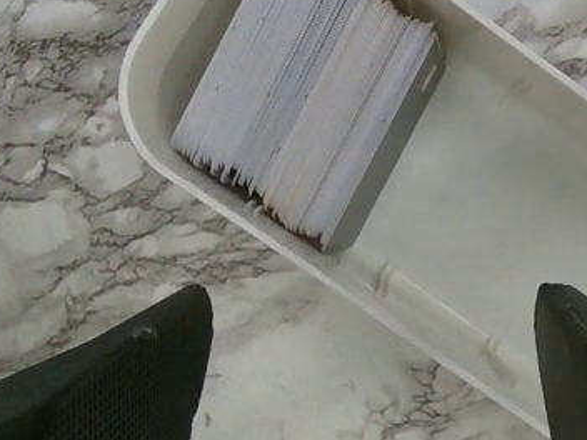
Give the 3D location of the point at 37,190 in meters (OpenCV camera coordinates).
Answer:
(-0.108, -0.013, 0.332)

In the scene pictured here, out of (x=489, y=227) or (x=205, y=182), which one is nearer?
(x=205, y=182)

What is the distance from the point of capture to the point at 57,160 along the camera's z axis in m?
0.330

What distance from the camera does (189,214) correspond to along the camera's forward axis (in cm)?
32.2

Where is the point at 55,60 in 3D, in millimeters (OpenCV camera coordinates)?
(-99, -68, 327)

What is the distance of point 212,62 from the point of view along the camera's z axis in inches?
10.17

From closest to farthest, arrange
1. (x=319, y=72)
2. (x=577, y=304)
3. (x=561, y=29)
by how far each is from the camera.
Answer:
(x=577, y=304), (x=319, y=72), (x=561, y=29)

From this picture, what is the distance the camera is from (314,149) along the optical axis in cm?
25.5

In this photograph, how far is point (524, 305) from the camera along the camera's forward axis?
0.301m

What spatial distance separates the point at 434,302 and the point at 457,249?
0.98 inches

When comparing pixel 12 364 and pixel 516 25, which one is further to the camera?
pixel 12 364

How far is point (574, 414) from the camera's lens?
114 mm

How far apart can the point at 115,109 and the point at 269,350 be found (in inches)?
4.84

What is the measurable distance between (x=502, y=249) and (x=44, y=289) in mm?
199

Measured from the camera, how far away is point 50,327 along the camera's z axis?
33.5cm

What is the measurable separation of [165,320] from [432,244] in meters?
0.196

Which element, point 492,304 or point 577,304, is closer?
point 577,304

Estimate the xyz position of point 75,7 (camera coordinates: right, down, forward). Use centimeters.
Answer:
(-9.1, -9.1, 32.4)

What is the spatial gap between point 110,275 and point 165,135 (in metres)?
0.091

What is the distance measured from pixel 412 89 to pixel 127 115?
0.315 ft

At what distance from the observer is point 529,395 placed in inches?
11.64

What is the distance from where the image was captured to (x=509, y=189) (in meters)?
0.299

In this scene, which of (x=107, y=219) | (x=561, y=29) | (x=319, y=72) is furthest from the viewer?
(x=107, y=219)
